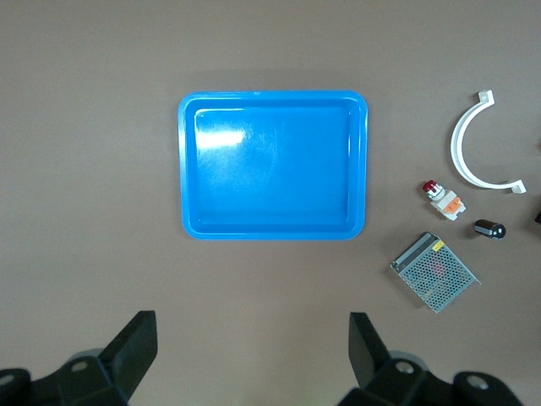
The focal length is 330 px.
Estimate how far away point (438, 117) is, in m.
0.599
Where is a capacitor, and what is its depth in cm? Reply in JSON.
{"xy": [493, 230], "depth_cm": 58.2}
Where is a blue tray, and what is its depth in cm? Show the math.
Location: (273, 161)
Edges: (180, 165), (365, 165)
Size in the image = 365 - 180 = 185 px
Real size: about 33.4 cm
Distance from the camera = focal length * real size / size in the image = 330 * 33.4 / 185 = 59.6 cm
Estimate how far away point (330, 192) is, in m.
0.621
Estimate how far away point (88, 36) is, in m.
0.587
